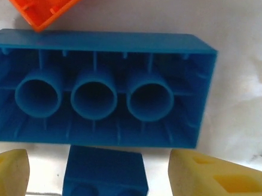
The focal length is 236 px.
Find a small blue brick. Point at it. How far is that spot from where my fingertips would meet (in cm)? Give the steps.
Where the fingertips would meet: pixel (99, 160), depth ~ 9.3 cm
Small blue brick: pixel (105, 180), depth ~ 8.6 cm
Forward = object depth - fingertip depth = 8.6 - 9.3 = -0.7 cm
Right of the fingertips ~ 0.2 cm
Down from the fingertips ~ 0.4 cm
Total distance = sqrt(forward**2 + right**2 + down**2) = sqrt((-0.7)**2 + 0.2**2 + 0.4**2) = 0.8 cm
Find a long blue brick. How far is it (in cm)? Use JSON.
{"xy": [94, 87], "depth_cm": 7.7}
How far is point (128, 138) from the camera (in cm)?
7.4
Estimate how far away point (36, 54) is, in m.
0.081
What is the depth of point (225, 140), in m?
0.098
